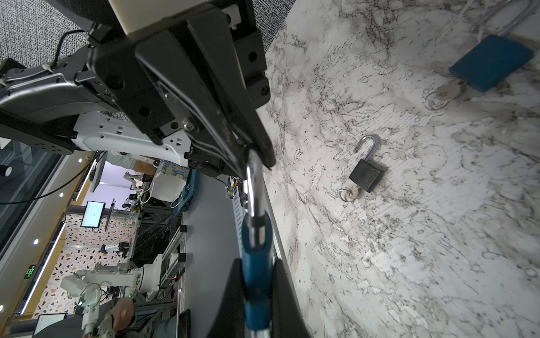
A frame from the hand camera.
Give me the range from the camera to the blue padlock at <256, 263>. 7.2 centimetres
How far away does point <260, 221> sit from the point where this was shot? 7.2 centimetres
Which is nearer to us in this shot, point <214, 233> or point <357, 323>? point <357, 323>
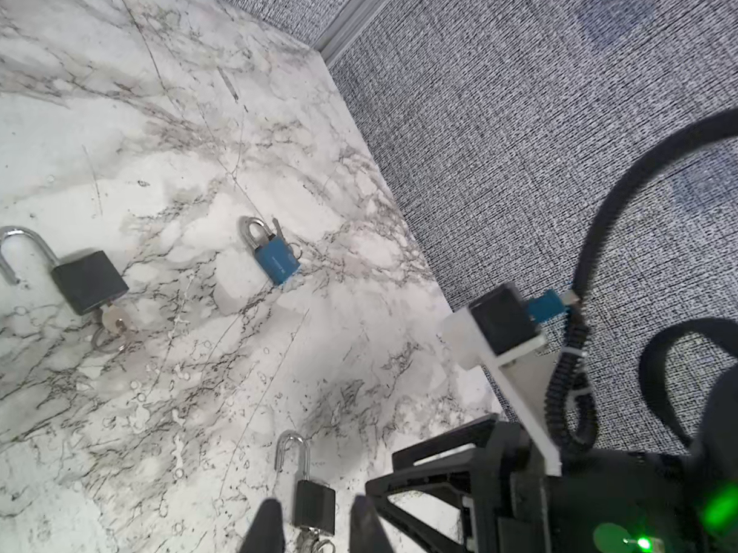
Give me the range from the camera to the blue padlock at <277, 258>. 35.9 centimetres
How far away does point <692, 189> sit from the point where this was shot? 57.8 centimetres
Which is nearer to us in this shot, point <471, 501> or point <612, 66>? point <471, 501>
